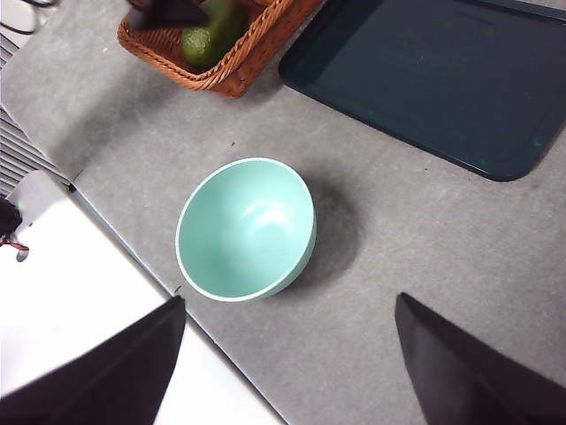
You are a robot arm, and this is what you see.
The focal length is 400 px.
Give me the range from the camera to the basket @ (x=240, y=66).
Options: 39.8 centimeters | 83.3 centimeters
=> 39.8 centimeters
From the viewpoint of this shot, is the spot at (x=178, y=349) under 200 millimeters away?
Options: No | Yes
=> Yes
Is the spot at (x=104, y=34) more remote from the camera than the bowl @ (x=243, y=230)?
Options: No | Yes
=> Yes
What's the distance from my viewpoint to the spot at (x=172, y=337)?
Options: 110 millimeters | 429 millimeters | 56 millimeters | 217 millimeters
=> 110 millimeters
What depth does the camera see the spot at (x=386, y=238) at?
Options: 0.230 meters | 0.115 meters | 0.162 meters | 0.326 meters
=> 0.326 meters
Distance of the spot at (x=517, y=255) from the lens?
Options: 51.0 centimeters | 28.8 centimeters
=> 28.8 centimeters
